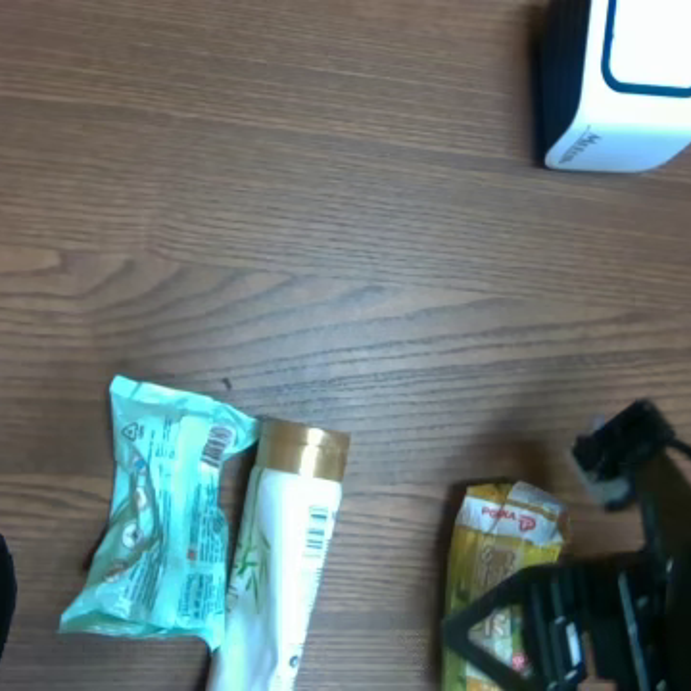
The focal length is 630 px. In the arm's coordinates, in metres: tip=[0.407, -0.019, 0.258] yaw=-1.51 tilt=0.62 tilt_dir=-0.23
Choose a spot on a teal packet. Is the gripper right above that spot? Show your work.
Teal packet: pixel (150, 595)
Where the gripper would land: (232, 469)
Error right in the picture ≈ -0.039 m
Error up in the picture ≈ -0.060 m
Picture right, in the arm's axes = (cos(yaw), sin(yaw)) = (cos(-1.51), sin(-1.51)) = (0.061, -0.998)
Picture up, in the arm's axes = (-sin(yaw), cos(yaw)) = (0.998, 0.061)
Move = error right * picture right + error up * picture up = -0.039 * (0.061, -0.998) + (-0.060) * (0.998, 0.061) = (-0.062, 0.035) m
Target = tip + move = (0.407, -0.019) + (-0.062, 0.035) = (0.345, 0.016) m
Distance to move = sqrt((-0.062)^2 + 0.035^2) = 0.071 m
Lined up (within 0.02 m)? 0.071 >= 0.02, so no
